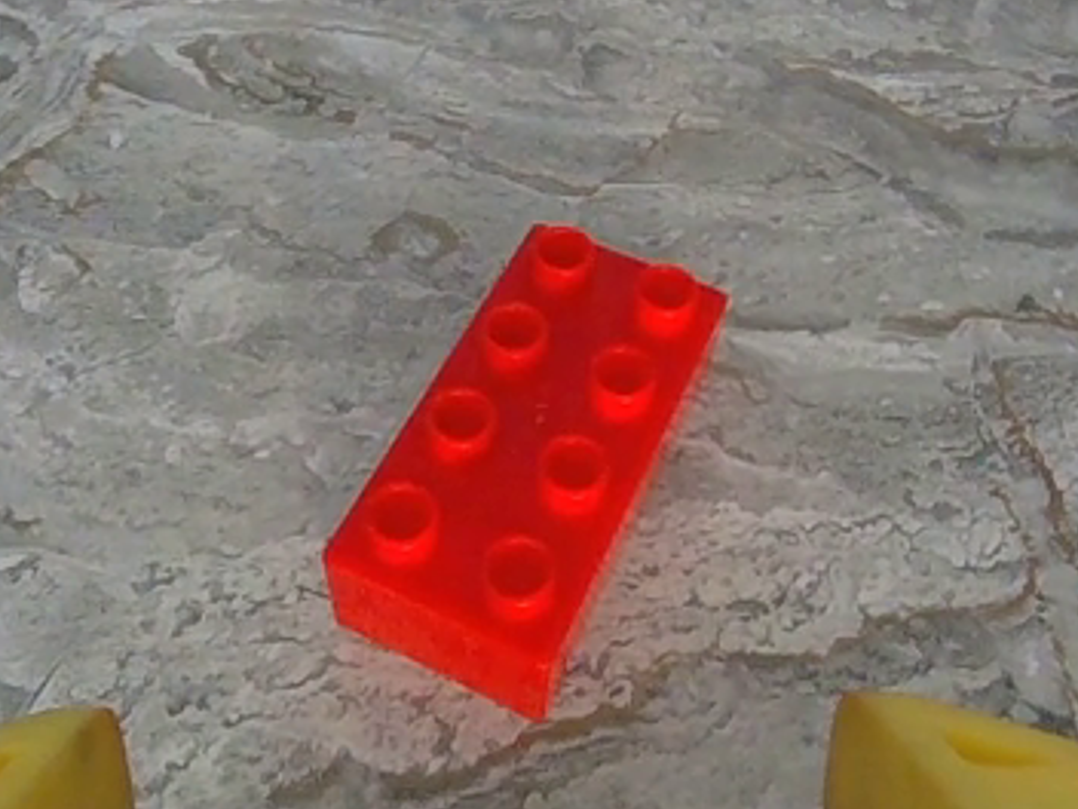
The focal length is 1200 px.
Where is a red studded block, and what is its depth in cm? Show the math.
Position in the image: (534, 464)
Opposite edges: (421, 663), (609, 250)
Span in the image = √((609 - 421)² + (663 - 250)²) = 454 px
True span ≈ 6.4 cm
Depth = focal length · true span / span in the image = 1200 · 6.4 / 454 = 16.9 cm
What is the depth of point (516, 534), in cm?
15.0
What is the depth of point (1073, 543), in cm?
17.1
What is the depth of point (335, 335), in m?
0.194
